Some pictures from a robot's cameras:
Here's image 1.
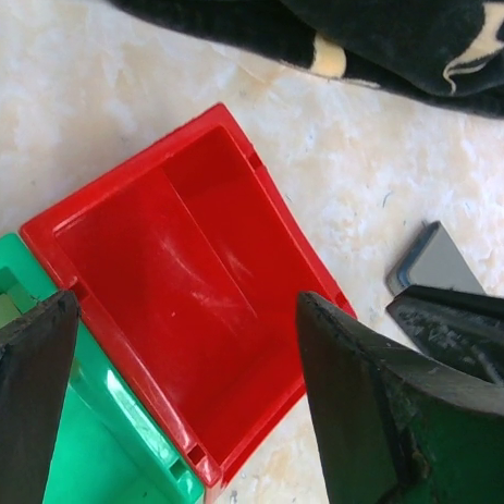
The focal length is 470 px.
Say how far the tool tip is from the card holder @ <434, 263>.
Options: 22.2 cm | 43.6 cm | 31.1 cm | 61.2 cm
31.1 cm
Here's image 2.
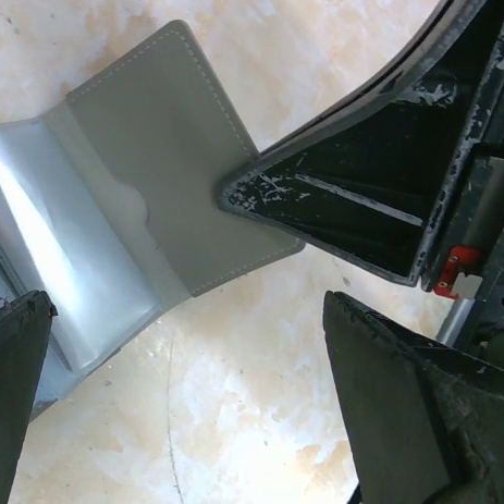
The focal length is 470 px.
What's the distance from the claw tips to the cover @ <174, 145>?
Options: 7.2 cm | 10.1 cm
7.2 cm
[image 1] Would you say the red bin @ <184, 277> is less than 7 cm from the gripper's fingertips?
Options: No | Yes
No
